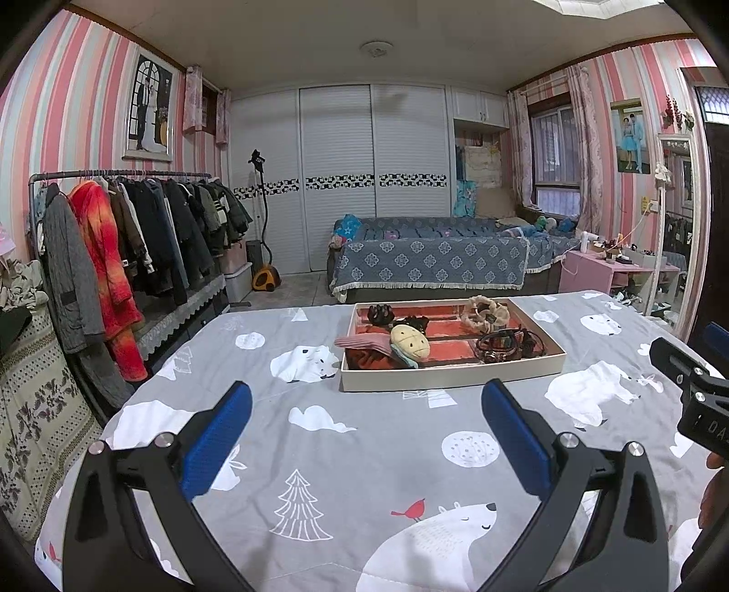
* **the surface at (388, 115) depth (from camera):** 3.076m
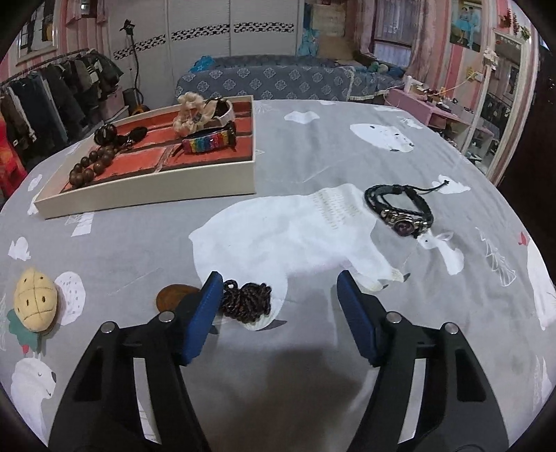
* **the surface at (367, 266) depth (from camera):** 0.142m
